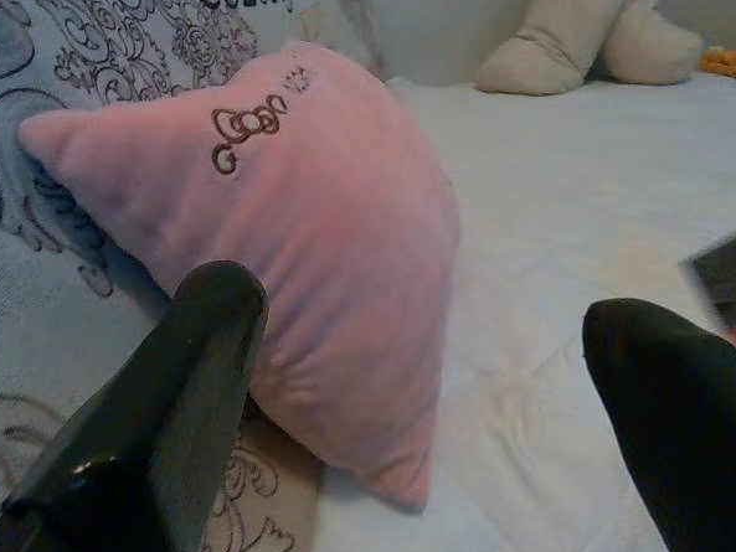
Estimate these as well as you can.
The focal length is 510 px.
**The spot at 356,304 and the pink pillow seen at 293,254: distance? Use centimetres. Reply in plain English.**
Straight-line distance, the spot at 356,304 to the pink pillow seen at 293,254: 4 cm.

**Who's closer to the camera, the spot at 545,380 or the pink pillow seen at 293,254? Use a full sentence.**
Between the spot at 545,380 and the pink pillow seen at 293,254, the lens is nearest to the pink pillow seen at 293,254.

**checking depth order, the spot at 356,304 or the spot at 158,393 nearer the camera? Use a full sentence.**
Of the spot at 356,304 and the spot at 158,393, nearest the camera position is the spot at 158,393.

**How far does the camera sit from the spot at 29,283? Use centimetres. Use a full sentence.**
The estimated depth of the spot at 29,283 from the camera is 20 cm.

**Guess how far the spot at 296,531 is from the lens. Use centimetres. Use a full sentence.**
Along the camera's viewing axis, the spot at 296,531 is 28 cm out.

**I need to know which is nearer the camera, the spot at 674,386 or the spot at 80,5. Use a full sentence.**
In the comparison between the spot at 674,386 and the spot at 80,5, the closer to the camera is the spot at 674,386.

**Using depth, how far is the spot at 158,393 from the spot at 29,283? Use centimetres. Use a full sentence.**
The distance of the spot at 158,393 from the spot at 29,283 is about 17 cm.

